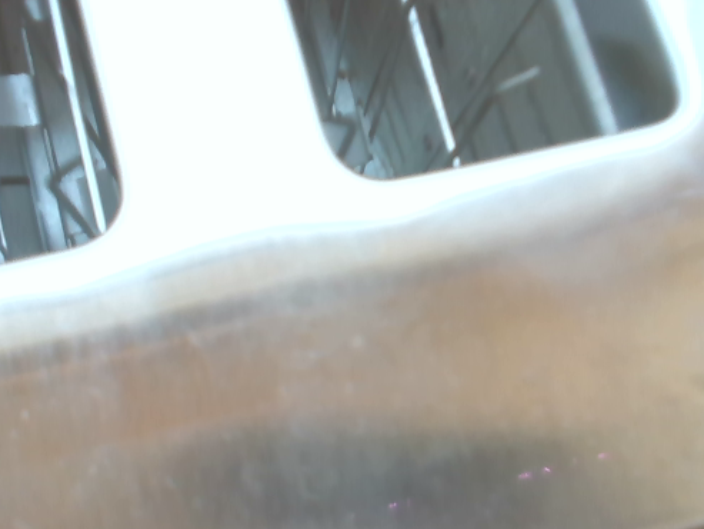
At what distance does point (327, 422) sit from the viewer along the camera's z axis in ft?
0.248

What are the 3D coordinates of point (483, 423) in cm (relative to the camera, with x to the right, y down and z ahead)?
(1.2, 1.4, 7.8)

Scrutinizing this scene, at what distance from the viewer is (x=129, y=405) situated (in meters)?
0.073

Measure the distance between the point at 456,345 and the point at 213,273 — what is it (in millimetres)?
23

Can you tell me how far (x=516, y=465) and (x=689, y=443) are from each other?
1.7 centimetres

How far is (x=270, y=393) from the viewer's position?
0.075 m

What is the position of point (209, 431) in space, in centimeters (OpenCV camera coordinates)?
(-1.2, 1.4, 7.4)

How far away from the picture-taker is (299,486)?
74 millimetres

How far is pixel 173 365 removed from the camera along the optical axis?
7.5cm

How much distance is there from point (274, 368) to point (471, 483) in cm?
2.0

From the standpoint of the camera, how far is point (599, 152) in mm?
87

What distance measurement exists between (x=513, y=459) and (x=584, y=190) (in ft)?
0.090

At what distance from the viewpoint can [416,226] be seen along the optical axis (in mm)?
82

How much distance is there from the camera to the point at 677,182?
0.088 meters

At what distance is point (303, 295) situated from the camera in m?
0.078

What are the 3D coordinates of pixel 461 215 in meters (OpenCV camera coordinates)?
(0.010, -0.005, 0.083)
